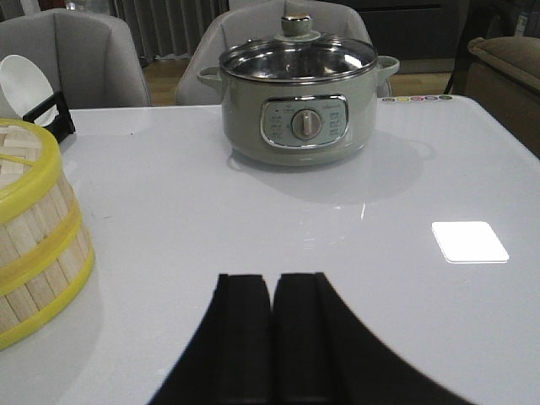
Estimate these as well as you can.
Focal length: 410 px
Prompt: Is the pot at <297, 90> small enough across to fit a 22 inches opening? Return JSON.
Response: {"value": true}

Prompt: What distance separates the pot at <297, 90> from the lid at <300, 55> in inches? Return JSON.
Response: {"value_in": 3.7}

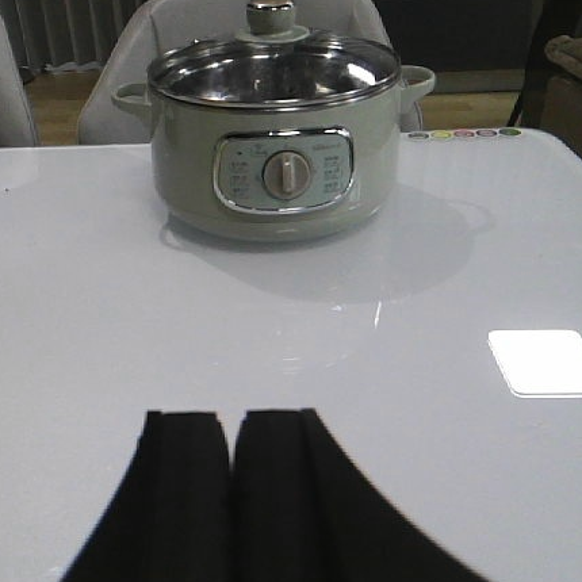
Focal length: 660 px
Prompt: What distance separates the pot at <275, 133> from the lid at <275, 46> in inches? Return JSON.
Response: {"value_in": 4.4}

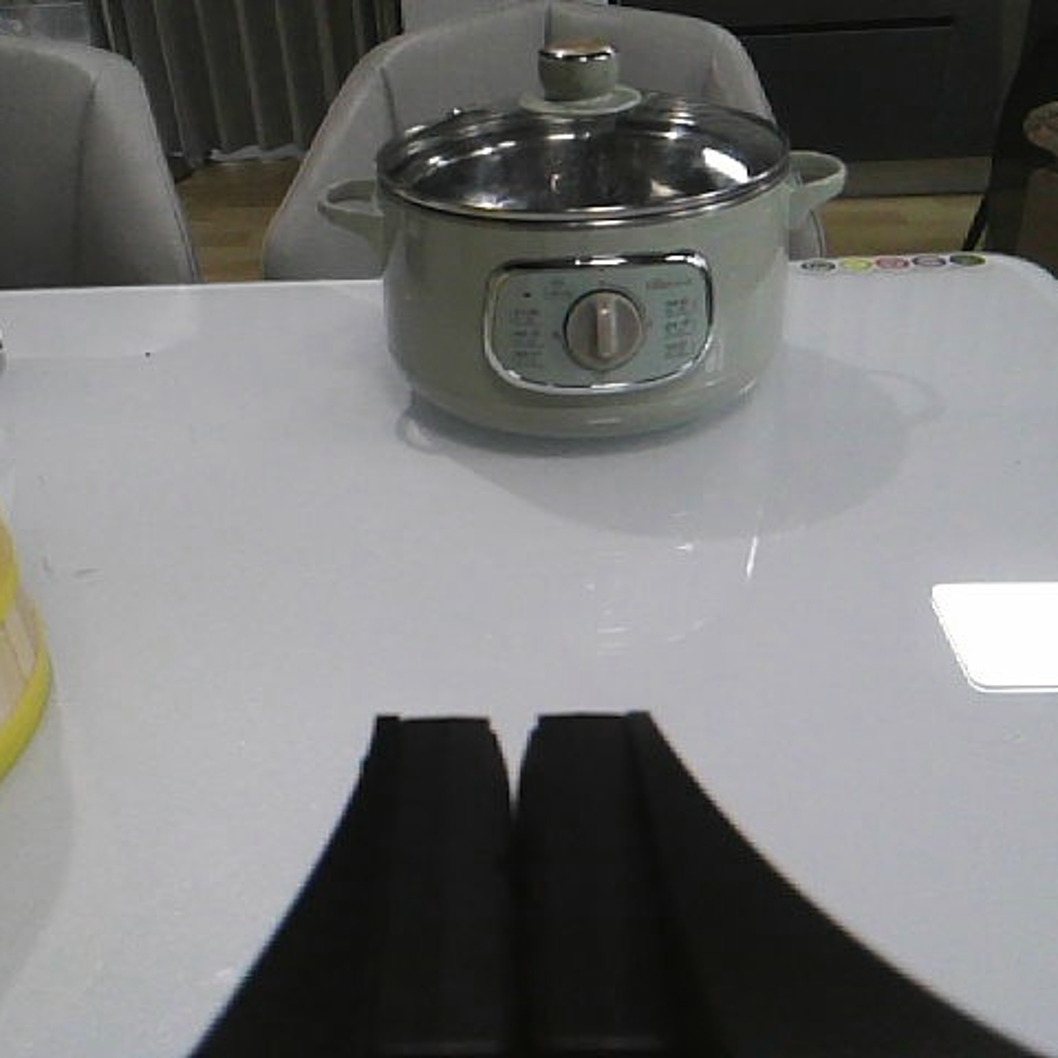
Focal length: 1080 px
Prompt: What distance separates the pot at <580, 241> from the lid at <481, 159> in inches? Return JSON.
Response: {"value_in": 5.7}

